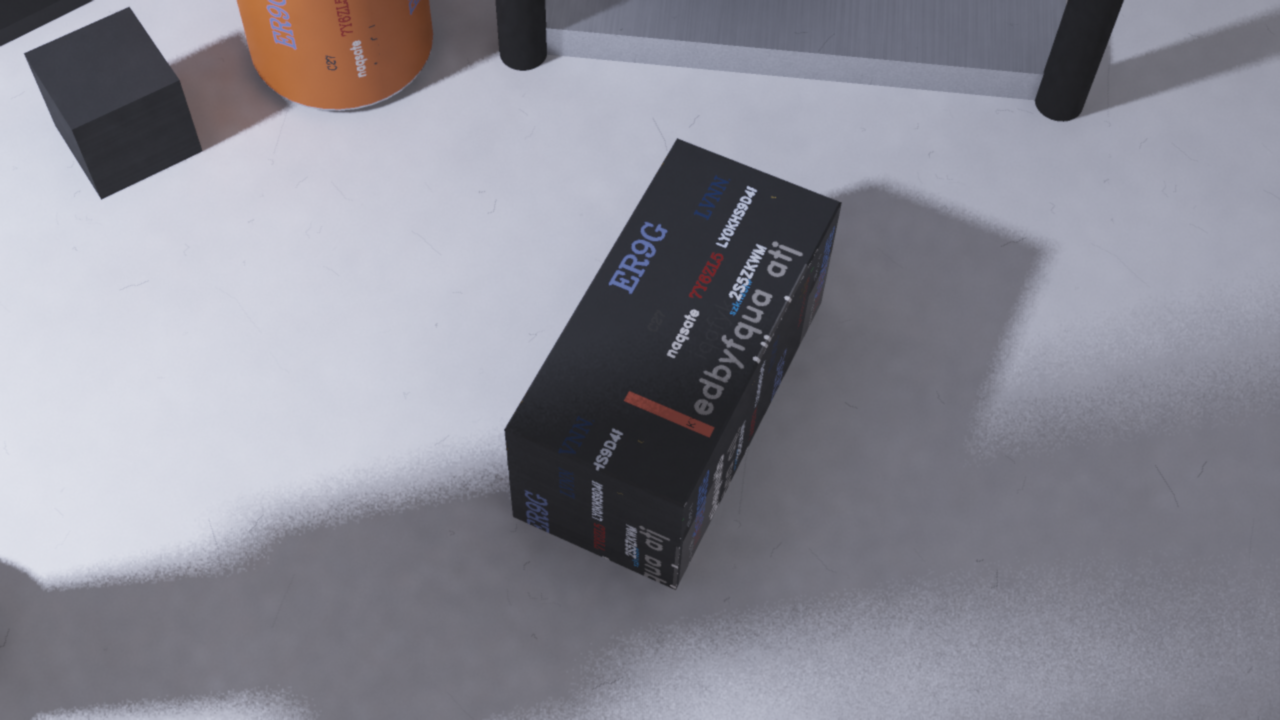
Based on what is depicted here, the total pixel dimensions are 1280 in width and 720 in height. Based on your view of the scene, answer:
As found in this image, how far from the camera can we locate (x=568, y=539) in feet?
1.930

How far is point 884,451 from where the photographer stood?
61.1cm

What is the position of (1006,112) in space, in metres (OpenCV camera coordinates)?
(0.148, -0.100, 0.691)

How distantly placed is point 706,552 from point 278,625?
14.6 cm

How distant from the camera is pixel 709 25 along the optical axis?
691 millimetres

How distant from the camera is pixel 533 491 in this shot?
1.865 ft

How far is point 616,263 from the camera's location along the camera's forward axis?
1.875 ft

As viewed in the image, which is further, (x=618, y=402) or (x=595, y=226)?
(x=595, y=226)

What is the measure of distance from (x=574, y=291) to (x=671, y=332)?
9.4cm

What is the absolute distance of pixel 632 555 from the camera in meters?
0.574

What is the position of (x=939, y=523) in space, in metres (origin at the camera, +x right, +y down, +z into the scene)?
(0.104, 0.057, 0.597)

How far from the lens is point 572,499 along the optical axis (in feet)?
1.836

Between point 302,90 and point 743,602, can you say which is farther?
point 302,90

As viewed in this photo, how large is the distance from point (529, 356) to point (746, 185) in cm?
10.5

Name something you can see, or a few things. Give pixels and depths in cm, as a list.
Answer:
- cube (115,102): 63.0 cm

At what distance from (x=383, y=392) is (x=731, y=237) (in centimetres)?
14.1

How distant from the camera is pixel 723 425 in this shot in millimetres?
541

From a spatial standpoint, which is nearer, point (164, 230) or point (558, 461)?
point (558, 461)
